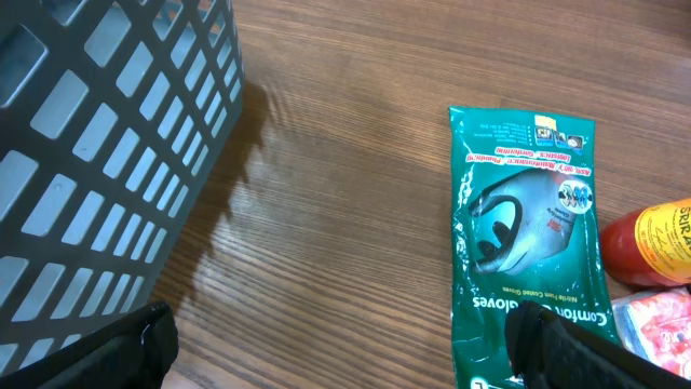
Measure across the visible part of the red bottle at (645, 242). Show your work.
Physical span ~ 6.2 cm
Endpoints: (645, 209), (645, 285)
Span in pixels = 285 - 209 = 76 px
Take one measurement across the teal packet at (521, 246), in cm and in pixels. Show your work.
Physical span ~ 12.4 cm
Endpoints: (454, 248), (599, 244)
Span in pixels = sqrt((599 - 454)**2 + (248 - 244)**2) = 145 px
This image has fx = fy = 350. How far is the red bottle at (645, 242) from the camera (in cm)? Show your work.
Distance from the camera = focal length * physical span / span in pixels = 350 * 6.2 / 76 = 28.6 cm
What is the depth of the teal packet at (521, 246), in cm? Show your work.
Distance from the camera = focal length * physical span / span in pixels = 350 * 12.4 / 145 = 29.9 cm
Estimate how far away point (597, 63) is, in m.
0.380
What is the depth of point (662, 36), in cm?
39.3
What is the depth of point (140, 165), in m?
0.199
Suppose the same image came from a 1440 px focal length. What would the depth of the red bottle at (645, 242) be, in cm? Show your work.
Distance from the camera = focal length * physical span / span in pixels = 1440 * 6.2 / 76 = 117.5 cm
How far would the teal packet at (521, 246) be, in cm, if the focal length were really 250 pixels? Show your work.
Distance from the camera = focal length * physical span / span in pixels = 250 * 12.4 / 145 = 21.4 cm
